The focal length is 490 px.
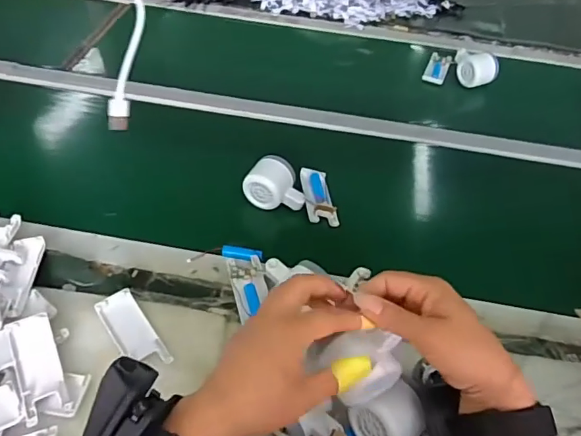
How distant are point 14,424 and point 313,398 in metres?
0.286

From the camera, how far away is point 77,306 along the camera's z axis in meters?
0.534

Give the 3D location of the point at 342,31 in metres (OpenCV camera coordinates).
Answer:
(0.110, -0.393, 1.032)

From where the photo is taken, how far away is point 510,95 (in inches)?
62.26

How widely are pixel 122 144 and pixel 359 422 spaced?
0.573m

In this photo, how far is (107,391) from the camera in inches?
12.45

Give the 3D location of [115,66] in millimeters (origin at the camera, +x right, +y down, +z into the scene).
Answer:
(-399, -346, 1119)

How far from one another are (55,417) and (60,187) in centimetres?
40.0

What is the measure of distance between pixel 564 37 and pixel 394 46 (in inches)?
26.99

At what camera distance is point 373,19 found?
3.497 ft

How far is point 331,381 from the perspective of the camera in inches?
13.65

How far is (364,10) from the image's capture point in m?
1.060

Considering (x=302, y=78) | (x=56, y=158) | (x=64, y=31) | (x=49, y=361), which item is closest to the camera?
(x=49, y=361)

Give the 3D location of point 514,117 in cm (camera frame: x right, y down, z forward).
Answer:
(74.0, -33.2, 162.3)

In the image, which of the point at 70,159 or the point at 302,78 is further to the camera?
the point at 302,78

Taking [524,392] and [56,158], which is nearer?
[524,392]

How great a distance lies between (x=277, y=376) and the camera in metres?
0.345

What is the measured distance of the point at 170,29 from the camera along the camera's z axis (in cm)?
106.9

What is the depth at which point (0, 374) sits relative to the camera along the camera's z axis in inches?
18.50

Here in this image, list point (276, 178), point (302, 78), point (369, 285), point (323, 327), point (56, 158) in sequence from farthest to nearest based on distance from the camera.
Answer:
point (302, 78)
point (56, 158)
point (276, 178)
point (369, 285)
point (323, 327)

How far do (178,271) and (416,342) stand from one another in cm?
31.6

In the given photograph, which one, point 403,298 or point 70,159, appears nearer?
point 403,298

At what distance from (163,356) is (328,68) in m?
0.720
